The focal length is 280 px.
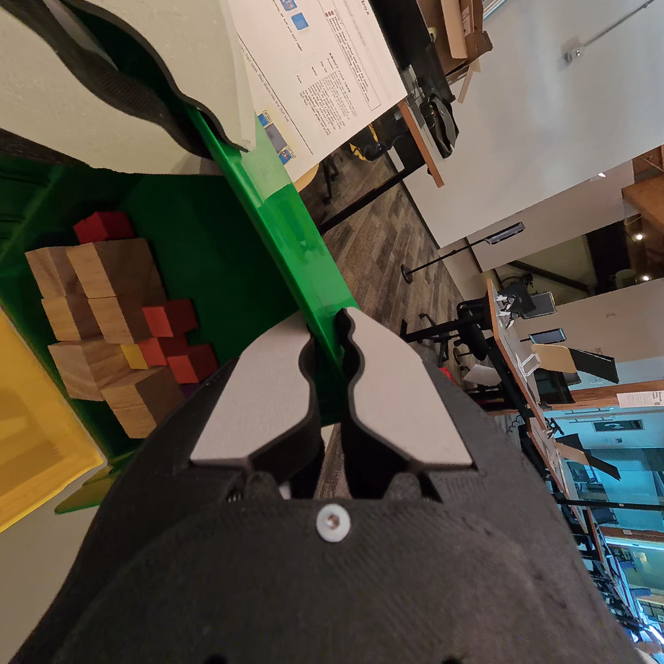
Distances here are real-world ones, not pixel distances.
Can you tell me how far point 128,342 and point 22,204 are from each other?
0.107 m

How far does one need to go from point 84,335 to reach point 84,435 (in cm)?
17.6

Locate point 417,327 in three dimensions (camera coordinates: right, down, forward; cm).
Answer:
(97.4, -4.9, 316.9)

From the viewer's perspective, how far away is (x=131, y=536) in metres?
0.050

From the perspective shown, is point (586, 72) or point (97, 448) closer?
point (97, 448)

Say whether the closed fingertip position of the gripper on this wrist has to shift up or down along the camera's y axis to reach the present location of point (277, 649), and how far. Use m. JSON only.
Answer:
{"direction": "down", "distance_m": 0.052}

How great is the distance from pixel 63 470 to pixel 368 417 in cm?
38.5

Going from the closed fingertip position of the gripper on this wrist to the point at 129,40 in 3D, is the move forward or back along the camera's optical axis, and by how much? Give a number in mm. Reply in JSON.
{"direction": "back", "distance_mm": 50}

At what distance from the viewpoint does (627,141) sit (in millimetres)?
3211

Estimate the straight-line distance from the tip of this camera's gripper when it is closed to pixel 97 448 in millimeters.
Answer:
330

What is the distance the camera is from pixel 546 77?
305.8 cm

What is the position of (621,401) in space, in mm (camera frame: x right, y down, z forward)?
(3449, 831, 3321)

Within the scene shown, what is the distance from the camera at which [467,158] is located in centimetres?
375.6

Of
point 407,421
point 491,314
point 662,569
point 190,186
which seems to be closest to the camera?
point 407,421

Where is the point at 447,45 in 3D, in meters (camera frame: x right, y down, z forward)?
(0.920, -2.286, 2.222)

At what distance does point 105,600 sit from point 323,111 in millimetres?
461

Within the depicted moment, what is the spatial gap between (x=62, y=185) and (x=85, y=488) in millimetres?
230

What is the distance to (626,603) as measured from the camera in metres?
4.549

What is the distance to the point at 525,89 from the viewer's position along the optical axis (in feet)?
10.383

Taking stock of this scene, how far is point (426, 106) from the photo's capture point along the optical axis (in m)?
1.418

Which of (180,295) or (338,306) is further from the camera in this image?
(180,295)

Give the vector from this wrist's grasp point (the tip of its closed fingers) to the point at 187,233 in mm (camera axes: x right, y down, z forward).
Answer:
(-105, -61, 58)

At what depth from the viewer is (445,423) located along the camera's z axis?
0.072 meters

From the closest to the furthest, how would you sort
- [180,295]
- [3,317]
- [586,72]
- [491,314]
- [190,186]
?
1. [190,186]
2. [180,295]
3. [3,317]
4. [491,314]
5. [586,72]

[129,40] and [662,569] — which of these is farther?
[662,569]

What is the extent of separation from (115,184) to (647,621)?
843.0 cm

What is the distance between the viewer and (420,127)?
52.00 inches
